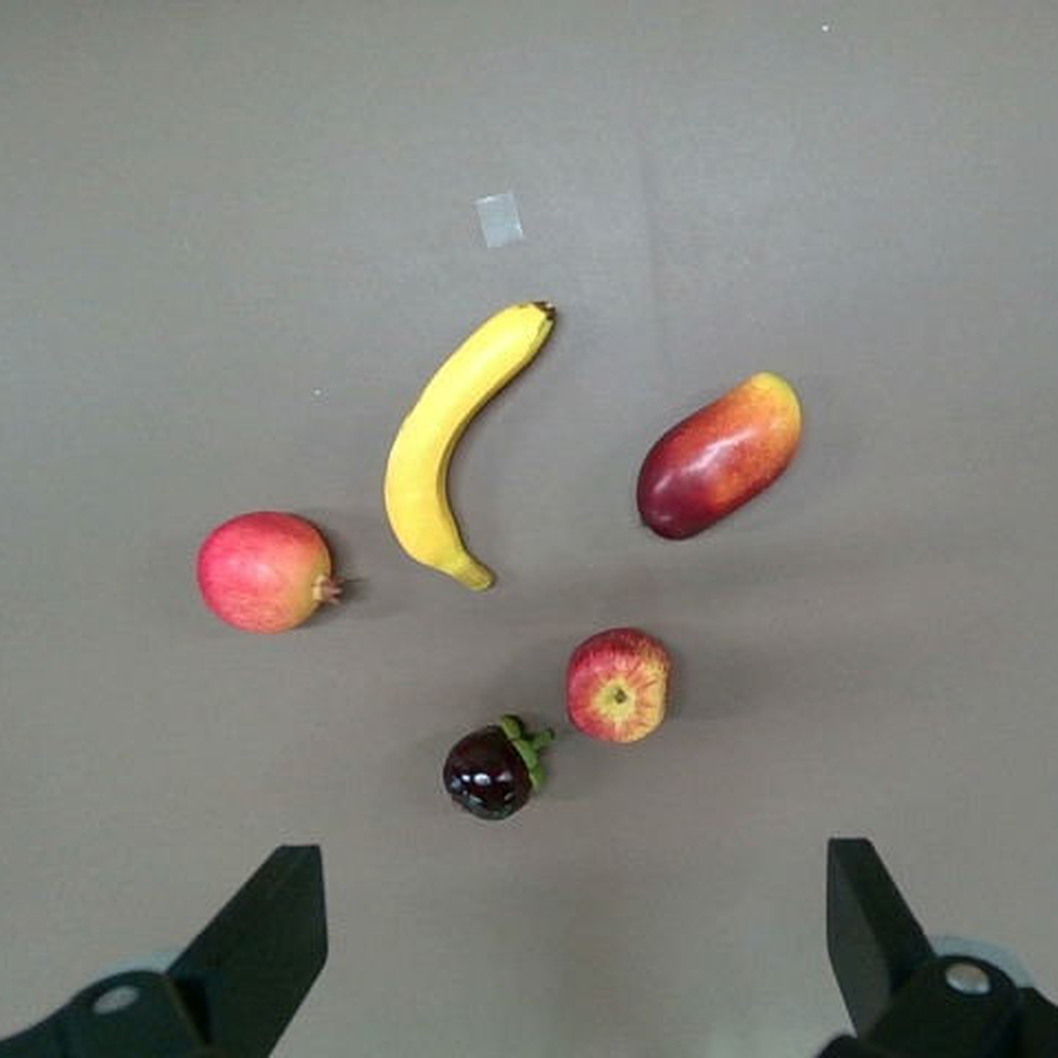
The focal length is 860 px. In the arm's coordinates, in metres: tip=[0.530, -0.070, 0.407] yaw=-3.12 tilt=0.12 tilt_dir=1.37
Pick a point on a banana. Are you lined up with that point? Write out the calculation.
Banana: at (512, 336)
Where the gripper would land: (635, 508)
Gap right in the image ≈ -0.071 m
Gap up in the image ≈ 0.112 m
Image right, in the arm's axes = (cos(yaw), sin(yaw)) = (cos(-3.12), sin(-3.12)) = (-1.000, -0.022)
Image up, in the arm's axes = (-sin(yaw), cos(yaw)) = (0.022, -1.000)
Move = gap right · image right + gap up · image up = -0.071 · (-1.000, -0.022) + 0.112 · (0.022, -1.000) = (0.073, -0.110) m
Goal = tip + move = (0.530, -0.070) + (0.073, -0.110) = (0.603, -0.180) m
Distance to move = √(0.073² + (-0.110)²) = 0.132 m
Lined up (within 0.02 m)? 0.132 ≥ 0.02, so no
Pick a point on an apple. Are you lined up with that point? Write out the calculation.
Apple: at (620, 666)
Where the gripper would land: (635, 508)
Gap right in the image ≈ -0.009 m
Gap up in the image ≈ -0.089 m
Image right, in the arm's axes = (cos(yaw), sin(yaw)) = (cos(-3.12), sin(-3.12)) = (-1.000, -0.022)
Image up, in the arm's axes = (-sin(yaw), cos(yaw)) = (0.022, -1.000)
Move = gap right · image right + gap up · image up = -0.009 · (-1.000, -0.022) + (-0.089) · (0.022, -1.000) = (0.007, 0.089) m
Goal = tip + move = (0.530, -0.070) + (0.007, 0.089) = (0.537, 0.019) m
Distance to move = √(0.007² + 0.089²) = 0.089 m
Lined up (within 0.02 m)? 0.089 ≥ 0.02, so no
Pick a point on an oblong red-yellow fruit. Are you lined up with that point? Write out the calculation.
Oblong red-yellow fruit: at (739, 441)
Where the gripper would land: (635, 508)
Gap right in the image ≈ 0.065 m
Gap up in the image ≈ 0.047 m
Image right, in the arm's axes = (cos(yaw), sin(yaw)) = (cos(-3.12), sin(-3.12)) = (-1.000, -0.022)
Image up, in the arm's axes = (-sin(yaw), cos(yaw)) = (0.022, -1.000)
Move = gap right · image right + gap up · image up = 0.065 · (-1.000, -0.022) + 0.047 · (0.022, -1.000) = (-0.064, -0.048) m
Goal = tip + move = (0.530, -0.070) + (-0.064, -0.048) = (0.466, -0.118) m
Distance to move = √((-0.064)² + (-0.048)²) = 0.080 m
Lined up (within 0.02 m)? 0.080 ≥ 0.02, so no
